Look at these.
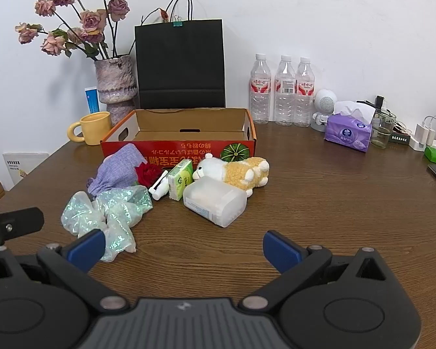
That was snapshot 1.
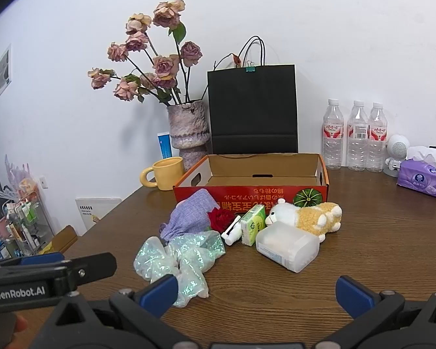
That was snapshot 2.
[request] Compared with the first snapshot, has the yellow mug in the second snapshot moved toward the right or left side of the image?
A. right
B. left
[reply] A. right
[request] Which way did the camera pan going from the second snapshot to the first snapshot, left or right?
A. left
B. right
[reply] B. right
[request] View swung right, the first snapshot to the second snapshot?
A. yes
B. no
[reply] B. no
